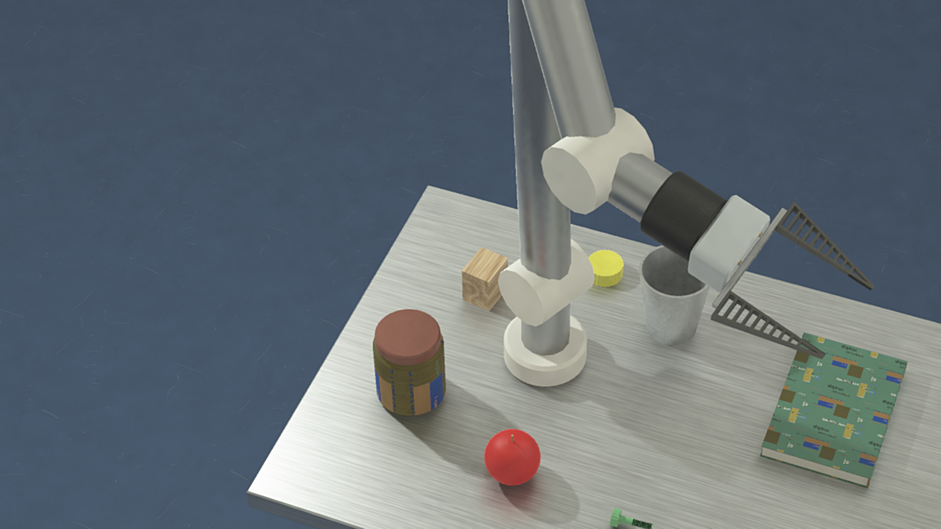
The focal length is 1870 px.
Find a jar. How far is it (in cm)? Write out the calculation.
Position in the image: (409, 362)
Endpoints: (406, 309), (411, 415)
Apparent size = √((411 − 406)² + (415 − 309)²) = 106 px
True size ≈ 12.1 cm
Depth = focal length × true size ÷ apparent size = 1870 × 12.1 ÷ 106 = 213.5 cm
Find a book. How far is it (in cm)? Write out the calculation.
Position in the image: (834, 411)
Endpoints: (781, 392), (887, 425)
Apparent size = √((887 − 781)² + (425 − 392)²) = 111 px
True size ≈ 12.2 cm
Depth = focal length × true size ÷ apparent size = 1870 × 12.2 ÷ 111 = 205.5 cm
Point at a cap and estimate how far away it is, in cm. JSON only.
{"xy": [606, 267], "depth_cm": 224.6}
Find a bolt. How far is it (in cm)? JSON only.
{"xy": [627, 520], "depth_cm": 200.1}
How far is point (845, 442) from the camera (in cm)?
206.0
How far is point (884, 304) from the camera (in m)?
3.382
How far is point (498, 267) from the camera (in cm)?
220.6
